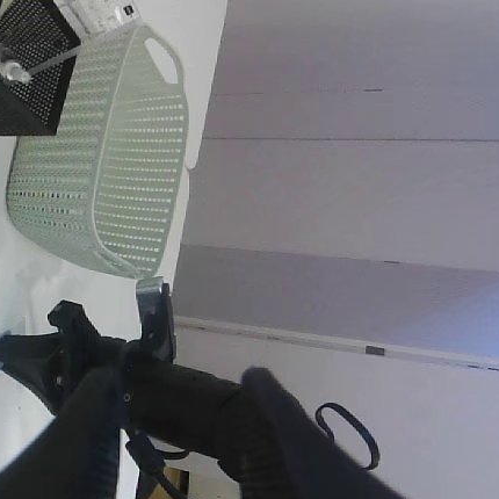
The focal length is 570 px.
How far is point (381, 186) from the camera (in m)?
1.791
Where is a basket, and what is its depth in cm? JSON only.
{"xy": [92, 192], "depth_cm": 43.0}
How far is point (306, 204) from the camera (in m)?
1.853
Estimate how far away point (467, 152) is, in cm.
173.6
